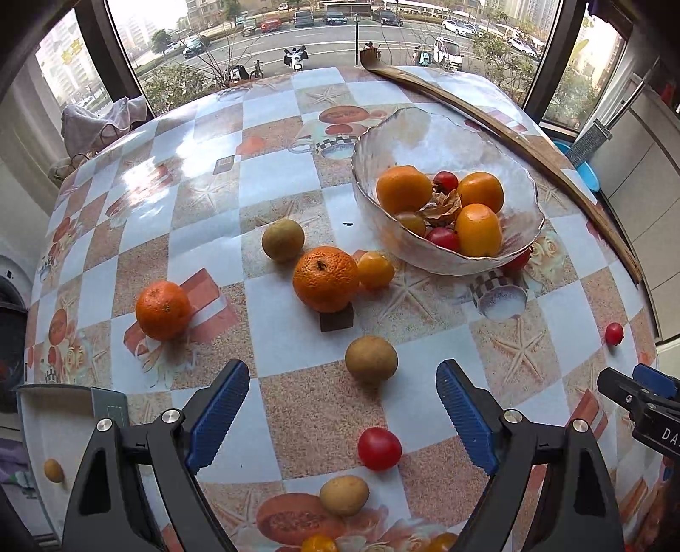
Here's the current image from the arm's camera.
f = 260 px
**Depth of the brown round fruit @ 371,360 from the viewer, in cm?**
12.3

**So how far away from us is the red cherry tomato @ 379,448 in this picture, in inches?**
4.3

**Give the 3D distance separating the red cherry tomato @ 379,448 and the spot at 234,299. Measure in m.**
0.124

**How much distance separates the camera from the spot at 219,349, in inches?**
5.8

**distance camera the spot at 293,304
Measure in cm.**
15.8

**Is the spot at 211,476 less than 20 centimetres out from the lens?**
yes

